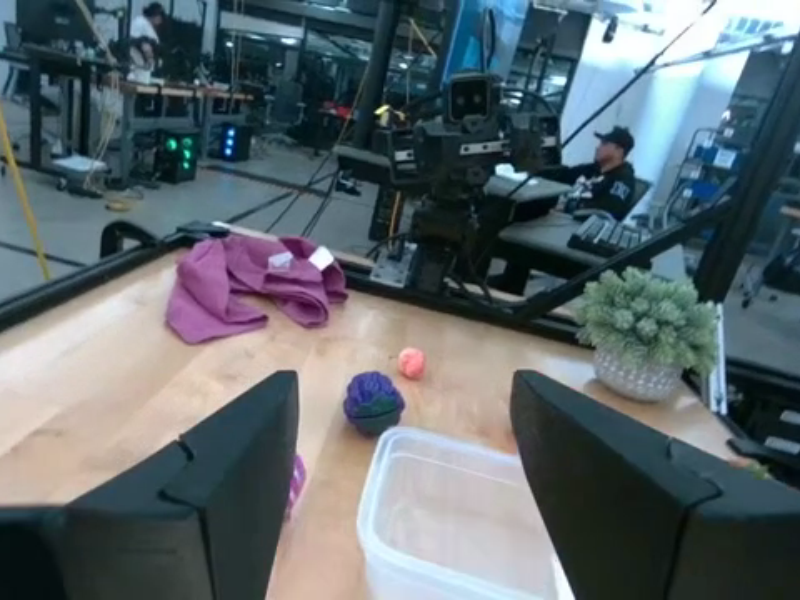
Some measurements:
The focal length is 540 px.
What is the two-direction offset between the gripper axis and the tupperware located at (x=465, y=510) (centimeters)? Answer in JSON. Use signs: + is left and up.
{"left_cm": -6.2, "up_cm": -20.8}
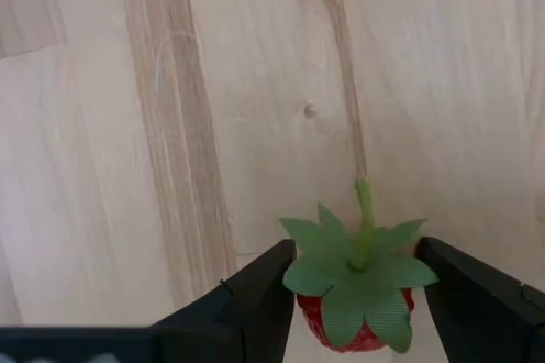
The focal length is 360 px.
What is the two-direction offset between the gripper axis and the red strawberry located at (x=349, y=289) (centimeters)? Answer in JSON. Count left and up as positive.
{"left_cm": 0.3, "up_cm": -0.3}
